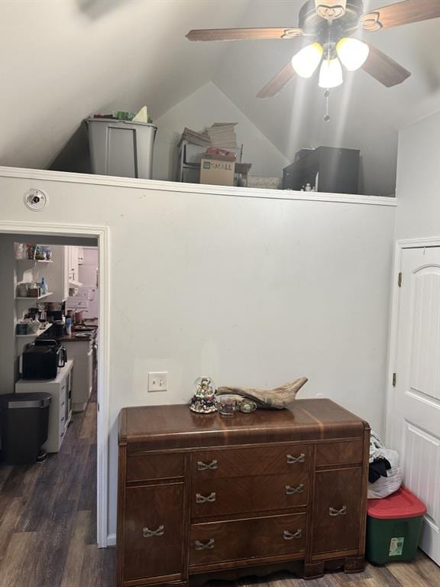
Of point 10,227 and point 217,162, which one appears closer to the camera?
point 10,227

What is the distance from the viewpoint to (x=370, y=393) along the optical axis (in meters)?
2.95

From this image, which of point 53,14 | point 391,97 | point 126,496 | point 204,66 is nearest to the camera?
point 53,14

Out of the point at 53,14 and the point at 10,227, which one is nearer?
the point at 53,14

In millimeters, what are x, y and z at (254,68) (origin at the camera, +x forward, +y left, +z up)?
(3057, -251, 1626)

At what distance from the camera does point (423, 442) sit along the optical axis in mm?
2631

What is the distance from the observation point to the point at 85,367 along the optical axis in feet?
16.9

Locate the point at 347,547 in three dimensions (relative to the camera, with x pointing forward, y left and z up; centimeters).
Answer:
(245, -74, -147)

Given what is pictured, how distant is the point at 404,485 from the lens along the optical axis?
9.16 feet

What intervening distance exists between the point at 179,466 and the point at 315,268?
4.93ft

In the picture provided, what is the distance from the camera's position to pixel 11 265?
12.5ft

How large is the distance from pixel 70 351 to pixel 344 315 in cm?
350

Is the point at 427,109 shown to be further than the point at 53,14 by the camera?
Yes

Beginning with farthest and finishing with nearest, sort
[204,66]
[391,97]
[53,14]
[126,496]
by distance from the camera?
[204,66], [391,97], [126,496], [53,14]

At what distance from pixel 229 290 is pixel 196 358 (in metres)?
0.48

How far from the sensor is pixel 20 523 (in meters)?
2.86

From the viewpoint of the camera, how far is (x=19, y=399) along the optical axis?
367 centimetres

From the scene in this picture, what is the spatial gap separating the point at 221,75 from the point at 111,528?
3.32 meters

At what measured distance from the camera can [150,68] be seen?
104 inches

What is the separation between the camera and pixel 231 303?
2.72 metres

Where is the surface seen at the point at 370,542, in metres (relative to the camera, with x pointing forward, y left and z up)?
(2.50, -0.89, -1.47)

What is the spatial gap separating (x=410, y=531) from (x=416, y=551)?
0.26 meters

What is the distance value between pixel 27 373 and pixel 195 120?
2734mm
